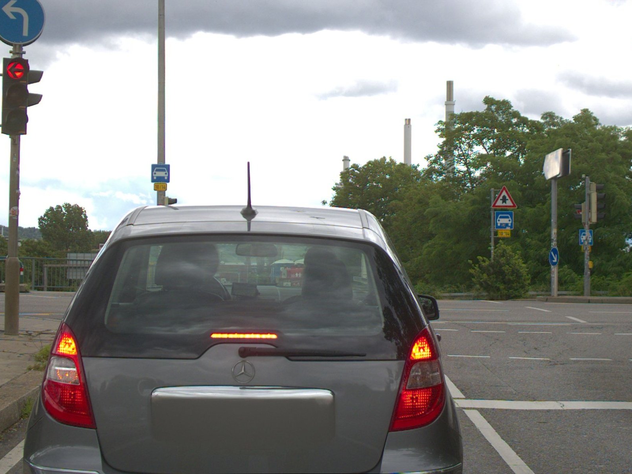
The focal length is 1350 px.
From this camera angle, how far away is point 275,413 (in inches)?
198

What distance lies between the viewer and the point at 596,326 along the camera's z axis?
840 inches

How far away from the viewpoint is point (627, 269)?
171 feet

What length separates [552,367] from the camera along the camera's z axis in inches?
587

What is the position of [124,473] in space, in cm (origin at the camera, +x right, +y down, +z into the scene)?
(-72, 88, 506)

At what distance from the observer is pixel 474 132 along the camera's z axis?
73.2 m

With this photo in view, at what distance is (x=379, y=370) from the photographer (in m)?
5.20

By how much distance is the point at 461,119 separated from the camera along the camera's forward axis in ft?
252

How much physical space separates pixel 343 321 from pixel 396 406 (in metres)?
0.53

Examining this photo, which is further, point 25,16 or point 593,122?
point 593,122

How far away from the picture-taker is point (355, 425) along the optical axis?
505cm

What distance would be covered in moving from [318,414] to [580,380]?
8.79 meters

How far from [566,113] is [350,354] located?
57.2m

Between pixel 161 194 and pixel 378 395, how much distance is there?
38.8 metres

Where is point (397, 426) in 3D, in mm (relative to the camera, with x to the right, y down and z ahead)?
(310, 713, 5129)

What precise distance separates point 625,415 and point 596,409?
33 cm

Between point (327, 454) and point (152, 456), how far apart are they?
0.66m

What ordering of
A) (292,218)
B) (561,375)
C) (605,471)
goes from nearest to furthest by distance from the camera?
1. (292,218)
2. (605,471)
3. (561,375)

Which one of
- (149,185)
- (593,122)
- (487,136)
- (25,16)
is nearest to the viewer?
(25,16)

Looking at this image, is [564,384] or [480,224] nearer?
[564,384]

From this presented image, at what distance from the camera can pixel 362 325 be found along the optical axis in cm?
533

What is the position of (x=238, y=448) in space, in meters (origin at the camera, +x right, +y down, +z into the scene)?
(-0.30, 0.81, 5.22)

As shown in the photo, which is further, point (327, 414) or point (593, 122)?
point (593, 122)
